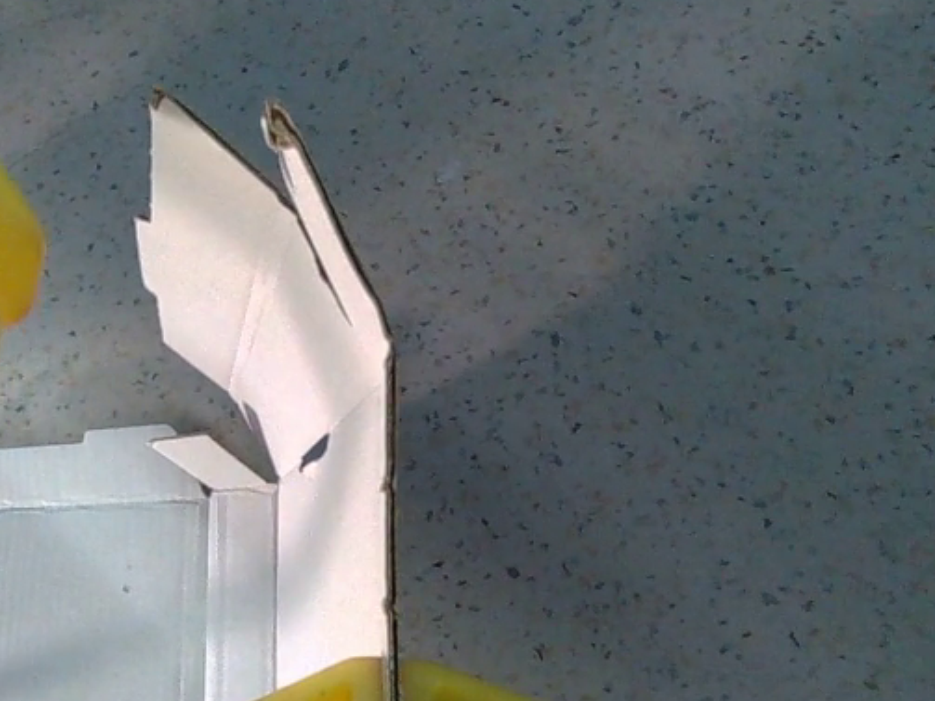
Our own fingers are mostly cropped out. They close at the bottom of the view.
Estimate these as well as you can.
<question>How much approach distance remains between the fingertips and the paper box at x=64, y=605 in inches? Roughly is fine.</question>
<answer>5 inches forward.</answer>
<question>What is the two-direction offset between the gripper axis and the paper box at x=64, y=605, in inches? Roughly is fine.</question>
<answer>The gripper should go 4 inches to the left and 4 inches down.</answer>
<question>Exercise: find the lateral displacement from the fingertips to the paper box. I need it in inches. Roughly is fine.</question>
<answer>Close to 4 inches to the left.</answer>
